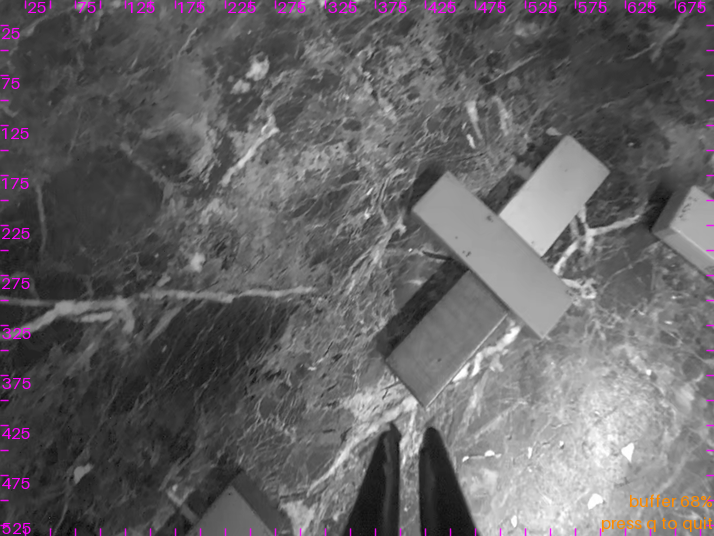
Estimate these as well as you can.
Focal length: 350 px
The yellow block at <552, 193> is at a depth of 17.3cm.
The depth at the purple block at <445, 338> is 16.8cm.
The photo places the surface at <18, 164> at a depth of 21.3cm.
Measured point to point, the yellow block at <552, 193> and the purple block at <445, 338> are 9.1cm apart.
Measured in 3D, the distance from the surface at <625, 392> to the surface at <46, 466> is 28.0cm.
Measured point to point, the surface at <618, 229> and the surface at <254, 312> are 20.2cm apart.
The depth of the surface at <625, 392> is 17.1cm.
